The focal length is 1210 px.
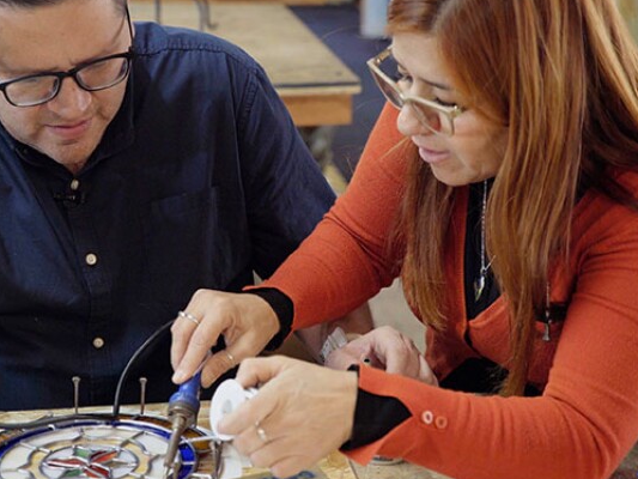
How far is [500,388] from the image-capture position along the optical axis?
1535 mm

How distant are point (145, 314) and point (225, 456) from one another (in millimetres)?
467

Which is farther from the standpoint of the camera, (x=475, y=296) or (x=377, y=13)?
(x=377, y=13)

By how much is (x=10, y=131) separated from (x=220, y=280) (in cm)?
41

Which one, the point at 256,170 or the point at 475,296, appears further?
the point at 256,170

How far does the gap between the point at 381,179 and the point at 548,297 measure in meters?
0.36

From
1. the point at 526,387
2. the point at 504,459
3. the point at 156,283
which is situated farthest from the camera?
the point at 156,283

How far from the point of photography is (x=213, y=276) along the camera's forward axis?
184 cm

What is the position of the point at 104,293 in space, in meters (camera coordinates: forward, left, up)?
(1.74, 0.31, -0.08)

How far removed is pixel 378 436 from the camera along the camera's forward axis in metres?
1.23

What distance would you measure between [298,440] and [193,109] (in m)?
0.73

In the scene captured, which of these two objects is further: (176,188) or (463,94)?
(176,188)

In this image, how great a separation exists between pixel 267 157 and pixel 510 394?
1.92 feet

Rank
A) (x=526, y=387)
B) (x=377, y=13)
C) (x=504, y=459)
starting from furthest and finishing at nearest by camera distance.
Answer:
1. (x=377, y=13)
2. (x=526, y=387)
3. (x=504, y=459)

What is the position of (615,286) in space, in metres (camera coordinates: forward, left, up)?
(1.32, -0.32, -0.05)

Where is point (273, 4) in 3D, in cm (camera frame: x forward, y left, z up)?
(392, 15, 76)

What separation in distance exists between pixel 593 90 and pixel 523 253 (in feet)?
0.64

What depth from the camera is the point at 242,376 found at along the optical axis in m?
1.24

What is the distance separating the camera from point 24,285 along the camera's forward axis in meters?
1.71

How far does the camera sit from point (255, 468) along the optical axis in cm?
133

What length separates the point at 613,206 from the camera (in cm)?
137

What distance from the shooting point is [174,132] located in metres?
1.80

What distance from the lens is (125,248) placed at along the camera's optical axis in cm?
177
